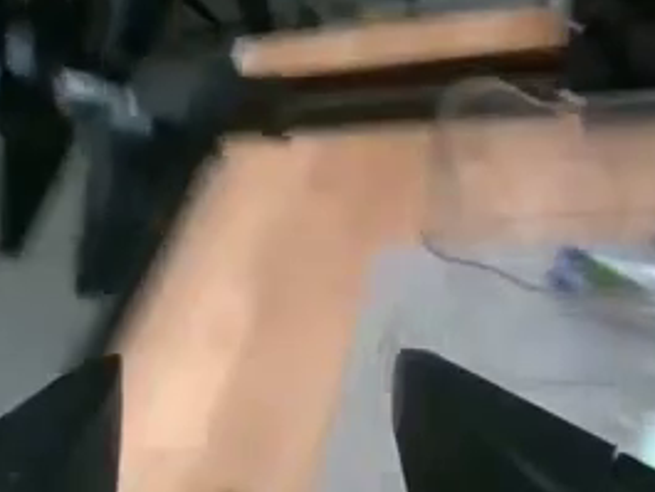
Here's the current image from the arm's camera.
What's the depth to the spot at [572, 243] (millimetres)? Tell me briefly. The spot at [572, 243] sits 579 millimetres from the camera.
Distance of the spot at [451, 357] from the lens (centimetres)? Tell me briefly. The distance between the lens and the spot at [451, 357] is 52.8 centimetres.
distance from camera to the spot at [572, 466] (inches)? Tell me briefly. The camera is separated from the spot at [572, 466] by 3.0 inches.
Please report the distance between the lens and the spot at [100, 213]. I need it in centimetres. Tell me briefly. From the lens, the spot at [100, 213] is about 37.3 centimetres away.
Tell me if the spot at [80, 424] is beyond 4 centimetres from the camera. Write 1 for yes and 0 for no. 1
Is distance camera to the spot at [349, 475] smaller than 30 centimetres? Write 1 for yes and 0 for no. 0
